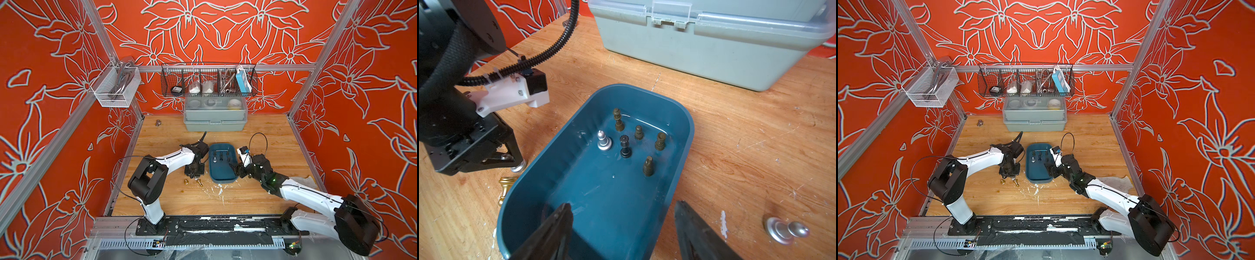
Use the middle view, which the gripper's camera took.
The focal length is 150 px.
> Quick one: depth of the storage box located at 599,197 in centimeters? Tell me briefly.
Roughly 21.5 cm from the viewpoint.
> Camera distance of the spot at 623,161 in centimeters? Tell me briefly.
Close to 24.2 cm.
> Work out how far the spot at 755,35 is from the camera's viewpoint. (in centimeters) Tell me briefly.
Estimated at 21.5 cm.
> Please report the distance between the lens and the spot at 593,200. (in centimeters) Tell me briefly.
It's 21.4 cm away.
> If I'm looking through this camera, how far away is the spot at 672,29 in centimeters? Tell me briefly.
It's about 27.6 cm away.
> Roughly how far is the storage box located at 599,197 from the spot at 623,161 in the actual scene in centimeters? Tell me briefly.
It's about 6.3 cm.
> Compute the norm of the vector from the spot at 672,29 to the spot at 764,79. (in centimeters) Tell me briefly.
Best guess: 18.4 cm.
